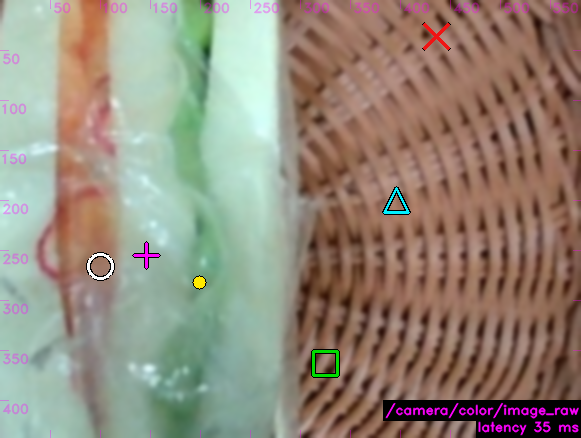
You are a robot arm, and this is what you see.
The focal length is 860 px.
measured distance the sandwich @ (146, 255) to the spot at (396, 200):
9.3 cm.
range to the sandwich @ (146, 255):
12.5 cm.
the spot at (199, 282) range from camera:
12.7 cm.
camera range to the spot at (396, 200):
20.5 cm.
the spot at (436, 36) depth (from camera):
19.3 cm.
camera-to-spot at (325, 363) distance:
21.9 cm.
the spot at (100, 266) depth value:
12.4 cm.
